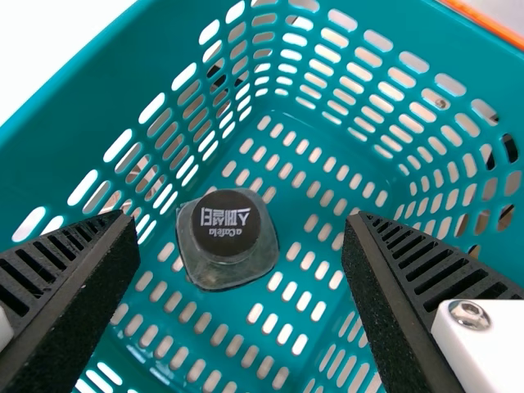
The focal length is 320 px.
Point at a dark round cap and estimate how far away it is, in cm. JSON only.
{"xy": [226, 217], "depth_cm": 17.5}
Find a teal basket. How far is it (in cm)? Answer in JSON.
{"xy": [337, 108], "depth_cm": 34.8}
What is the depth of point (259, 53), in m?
0.305
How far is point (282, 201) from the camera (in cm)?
35.9
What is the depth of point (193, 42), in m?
0.217
